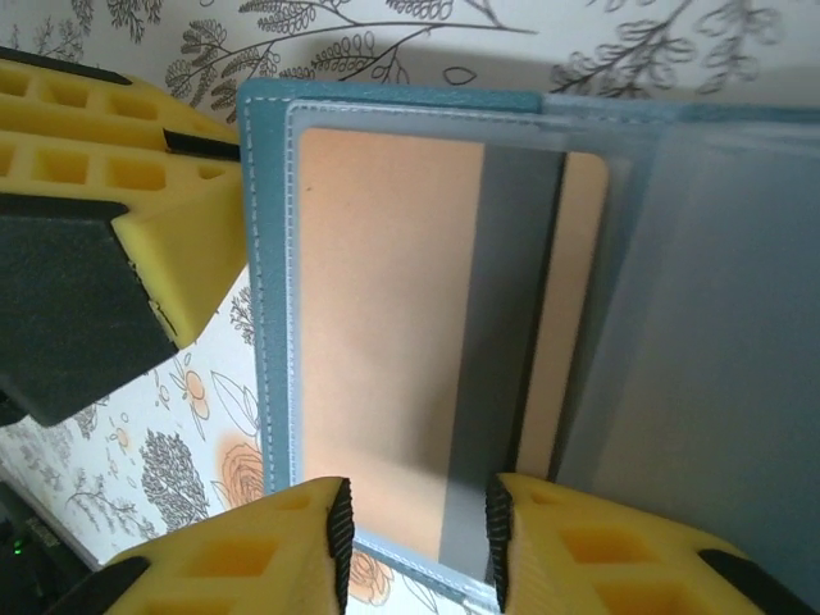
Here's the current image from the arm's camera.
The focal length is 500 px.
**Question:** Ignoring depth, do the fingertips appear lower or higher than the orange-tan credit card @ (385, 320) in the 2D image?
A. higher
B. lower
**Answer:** B

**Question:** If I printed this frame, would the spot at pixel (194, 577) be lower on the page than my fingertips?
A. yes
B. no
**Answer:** A

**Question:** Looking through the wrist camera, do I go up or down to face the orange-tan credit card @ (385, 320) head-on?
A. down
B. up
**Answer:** B

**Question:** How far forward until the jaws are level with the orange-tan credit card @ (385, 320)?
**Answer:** 1.6 centimetres

